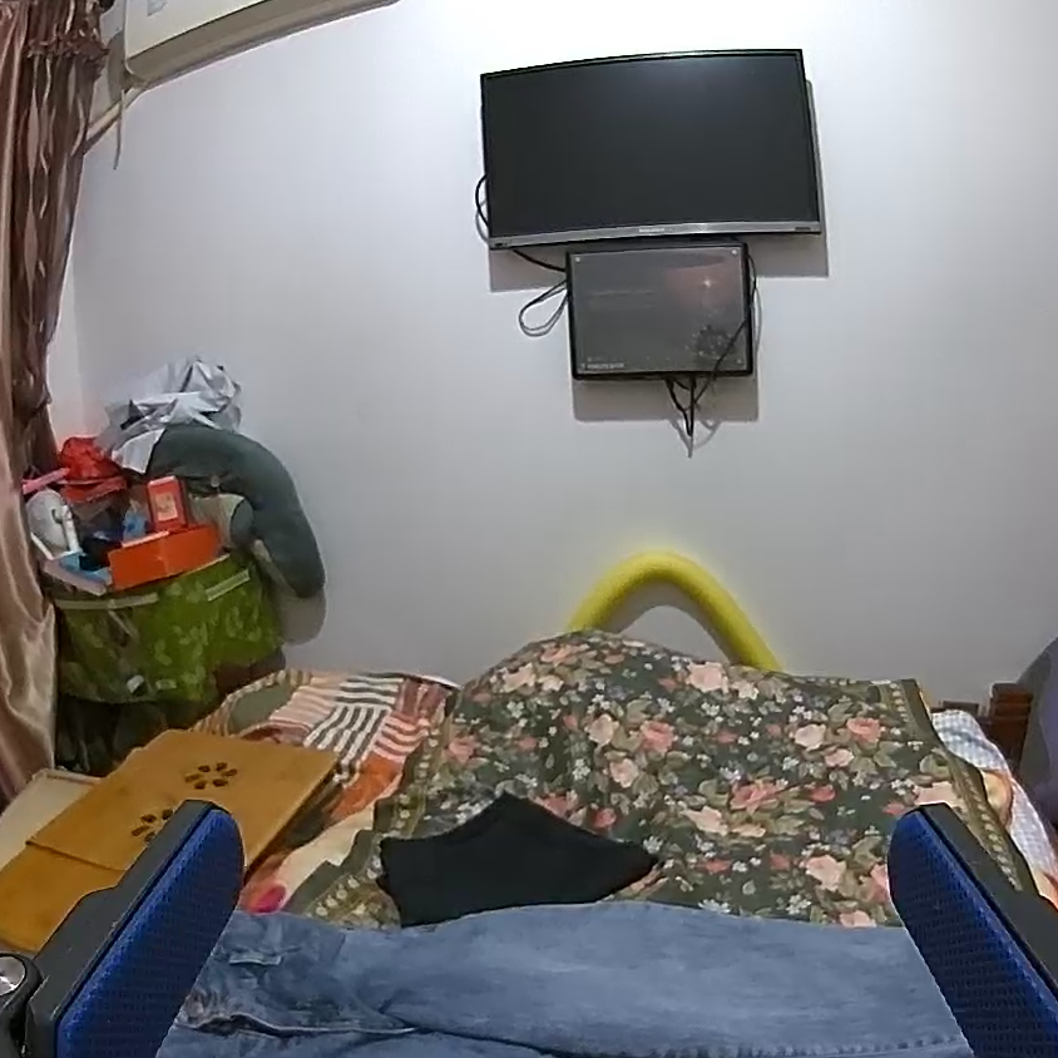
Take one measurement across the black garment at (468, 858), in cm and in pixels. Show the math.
Real size: about 24.3 cm
Edges: (382, 870), (612, 839)
Size in the image = sqrt((612 - 382)^2 + (870 - 839)^2) = 232 px
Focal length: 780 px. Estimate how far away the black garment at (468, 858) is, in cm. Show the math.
Depth = focal length * real size / size in the image = 780 * 24.3 / 232 = 81.7 cm
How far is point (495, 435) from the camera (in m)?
1.81
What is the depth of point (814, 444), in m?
1.66
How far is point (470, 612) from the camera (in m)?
1.96
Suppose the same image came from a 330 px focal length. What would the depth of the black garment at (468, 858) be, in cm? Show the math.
Depth = focal length * real size / size in the image = 330 * 24.3 / 232 = 34.6 cm
